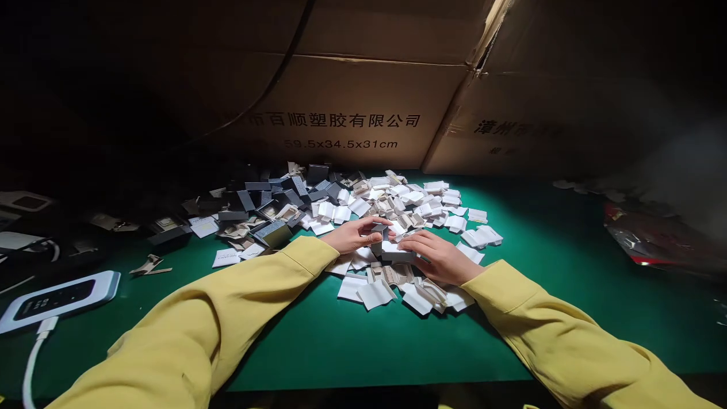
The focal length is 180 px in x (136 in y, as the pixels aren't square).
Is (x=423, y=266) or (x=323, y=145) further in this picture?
(x=323, y=145)

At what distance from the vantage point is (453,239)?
1.276 feet

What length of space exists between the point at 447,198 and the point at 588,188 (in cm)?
44.0

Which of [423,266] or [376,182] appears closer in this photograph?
[423,266]

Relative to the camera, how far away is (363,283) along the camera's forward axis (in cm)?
29.4

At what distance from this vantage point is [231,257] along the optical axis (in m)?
0.316

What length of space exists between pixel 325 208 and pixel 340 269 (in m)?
0.162

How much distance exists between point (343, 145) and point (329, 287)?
415mm

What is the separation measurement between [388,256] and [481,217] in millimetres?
277

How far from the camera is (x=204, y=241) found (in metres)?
0.346

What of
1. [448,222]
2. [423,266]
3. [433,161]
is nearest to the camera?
[423,266]

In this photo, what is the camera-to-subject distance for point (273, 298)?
0.775 feet

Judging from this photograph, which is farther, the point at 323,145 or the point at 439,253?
the point at 323,145

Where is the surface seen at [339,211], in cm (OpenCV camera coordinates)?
(-5.2, 2.2, 40.6)

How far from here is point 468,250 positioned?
1.186ft

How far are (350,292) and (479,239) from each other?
0.912ft

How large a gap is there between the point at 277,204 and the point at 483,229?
44.0 cm

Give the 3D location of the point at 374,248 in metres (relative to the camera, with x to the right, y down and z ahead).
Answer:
(0.019, 0.100, 0.311)

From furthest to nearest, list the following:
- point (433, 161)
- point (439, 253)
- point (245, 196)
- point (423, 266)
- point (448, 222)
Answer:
point (433, 161) → point (448, 222) → point (245, 196) → point (423, 266) → point (439, 253)

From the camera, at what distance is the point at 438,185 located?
0.478 meters

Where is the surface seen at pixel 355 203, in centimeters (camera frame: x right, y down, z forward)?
(-1.7, -0.3, 41.9)

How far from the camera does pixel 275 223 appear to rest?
308mm

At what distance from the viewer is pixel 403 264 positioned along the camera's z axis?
0.313m
